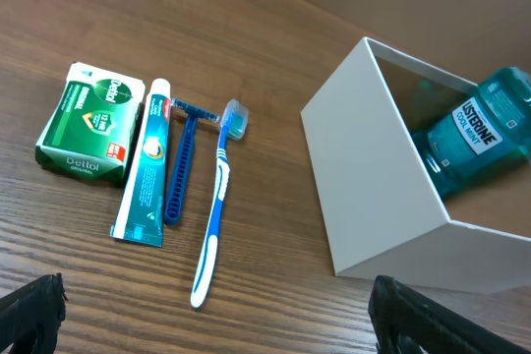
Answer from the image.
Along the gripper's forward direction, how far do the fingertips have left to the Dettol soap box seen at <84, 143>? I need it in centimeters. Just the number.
12.3
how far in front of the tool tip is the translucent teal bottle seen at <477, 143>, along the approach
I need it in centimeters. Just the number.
21.8
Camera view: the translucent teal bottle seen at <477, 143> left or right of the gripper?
right
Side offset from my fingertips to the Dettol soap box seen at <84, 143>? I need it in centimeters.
left by 8.6
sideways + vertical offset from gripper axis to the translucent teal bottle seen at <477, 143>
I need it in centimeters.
right by 24.9, down by 3.2
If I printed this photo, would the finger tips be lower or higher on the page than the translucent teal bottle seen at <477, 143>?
lower
